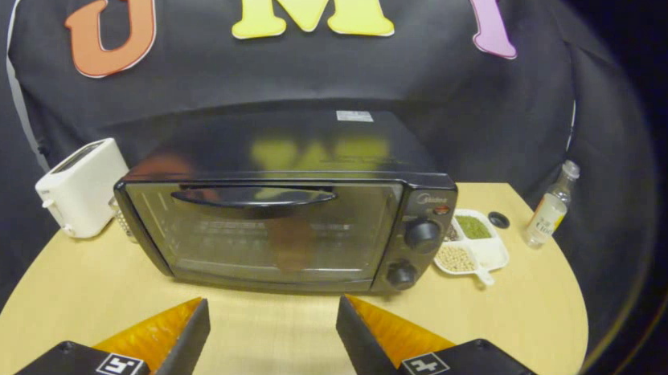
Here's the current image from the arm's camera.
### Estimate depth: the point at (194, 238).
24.6 centimetres.

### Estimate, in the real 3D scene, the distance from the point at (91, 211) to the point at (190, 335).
About 49.1 centimetres apart.

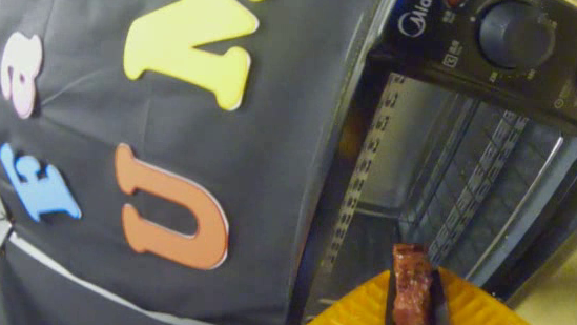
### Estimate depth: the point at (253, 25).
56.1 centimetres.

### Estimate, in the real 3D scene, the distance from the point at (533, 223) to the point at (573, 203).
About 3.6 centimetres apart.

